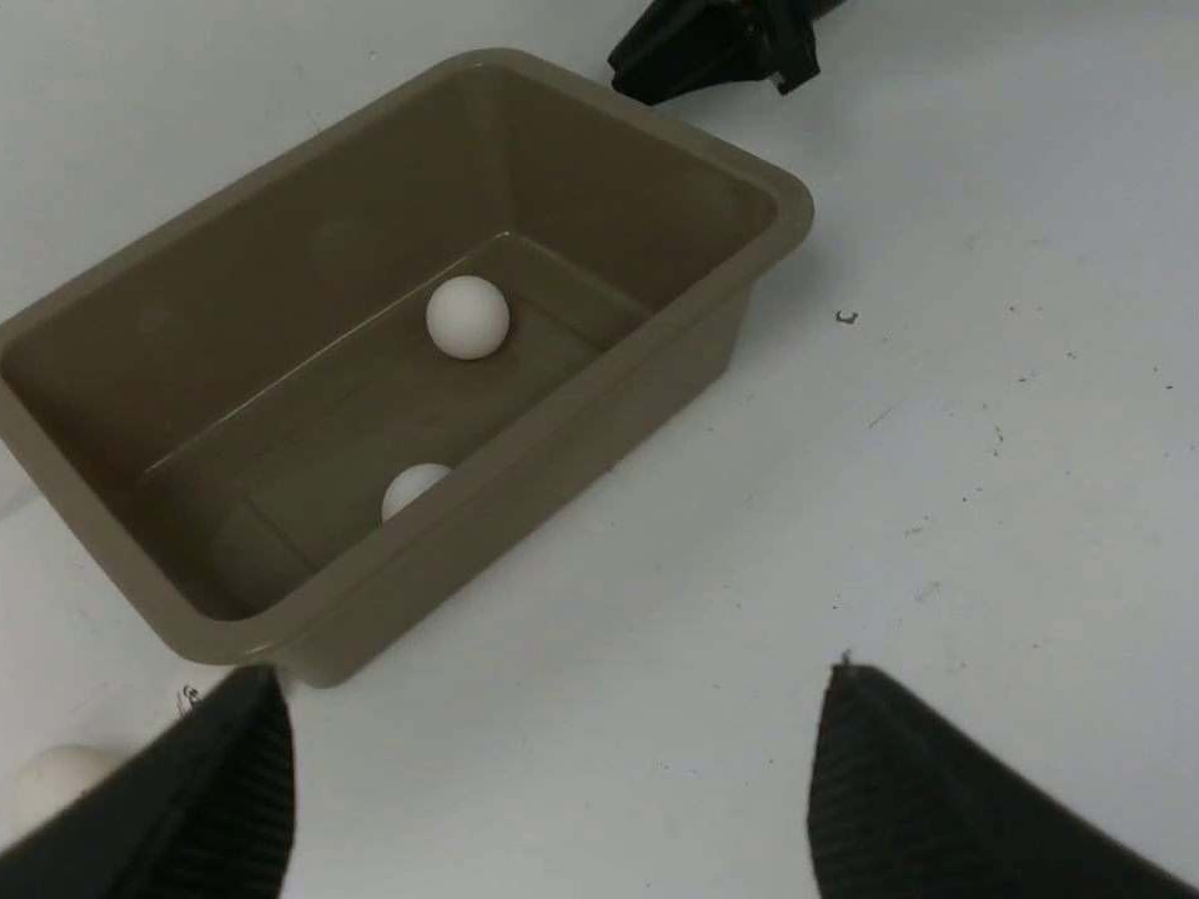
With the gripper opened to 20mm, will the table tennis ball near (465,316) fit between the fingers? Nope.
